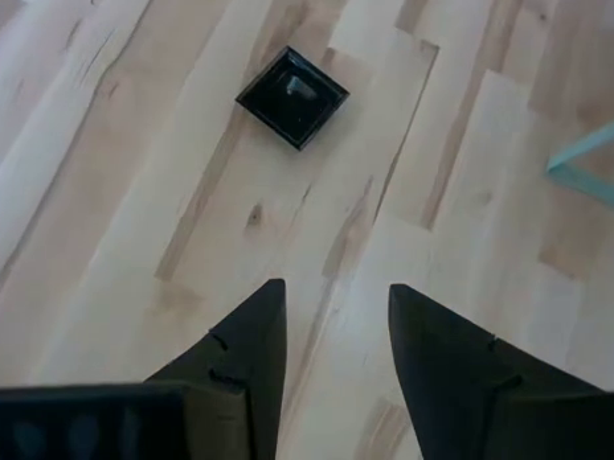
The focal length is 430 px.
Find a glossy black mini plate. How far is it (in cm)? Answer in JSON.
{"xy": [293, 97], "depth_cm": 32.4}
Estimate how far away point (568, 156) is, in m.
0.332
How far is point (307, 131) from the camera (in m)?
0.322
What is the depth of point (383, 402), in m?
0.300
